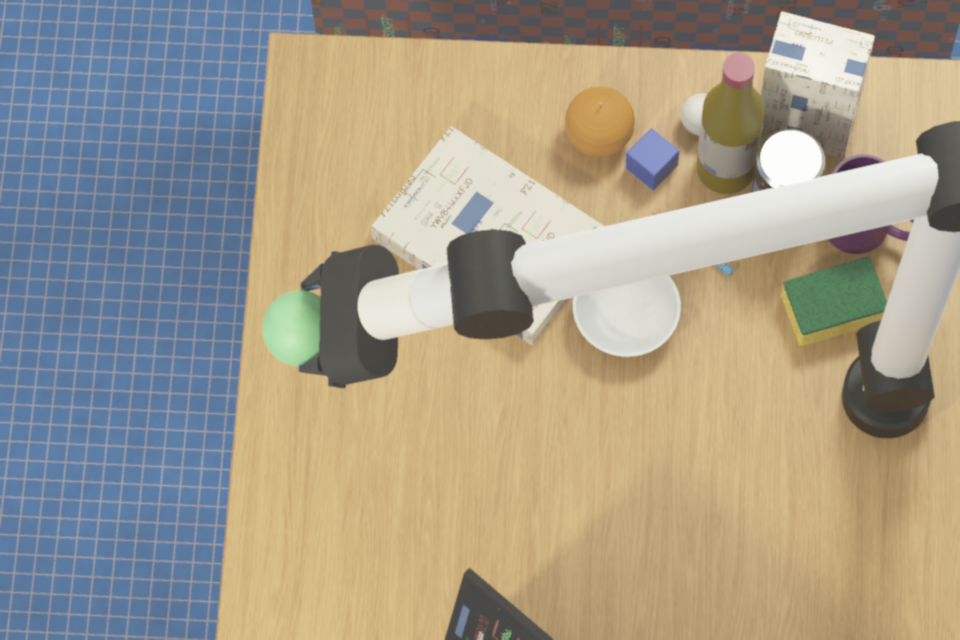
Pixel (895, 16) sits 12.0 feet from the camera.
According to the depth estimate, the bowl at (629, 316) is 10.0 feet from the camera.
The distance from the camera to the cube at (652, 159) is 10.1 feet.
